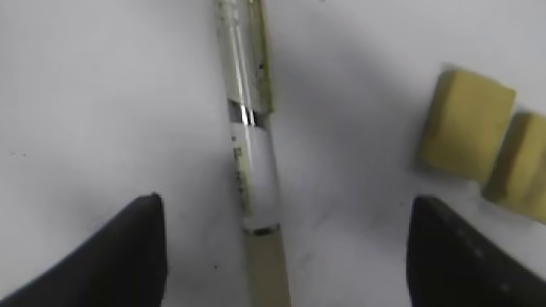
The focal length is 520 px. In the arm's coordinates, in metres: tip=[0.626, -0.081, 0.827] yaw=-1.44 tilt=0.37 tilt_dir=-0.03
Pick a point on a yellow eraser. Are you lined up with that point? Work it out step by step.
Yellow eraser: pixel (471, 109)
Where the gripper would land: (274, 204)
Gap right in the image ≈ 0.063 m
Gap up in the image ≈ 0.031 m
Image right, in the arm's axes = (cos(yaw), sin(yaw)) = (cos(-1.44), sin(-1.44)) = (0.130, -0.991)
Image up, in the arm's axes = (-sin(yaw), cos(yaw)) = (0.991, 0.130)
Move = gap right × image right + gap up × image up = 0.063 × (0.130, -0.991) + 0.031 × (0.991, 0.130) = (0.039, -0.058) m
Target = tip + move = (0.626, -0.081) + (0.039, -0.058) = (0.665, -0.139) m
Distance to move = √(0.039² + (-0.058)²) = 0.070 m
Lined up (within 0.02 m)? 0.070 ≥ 0.02, so no
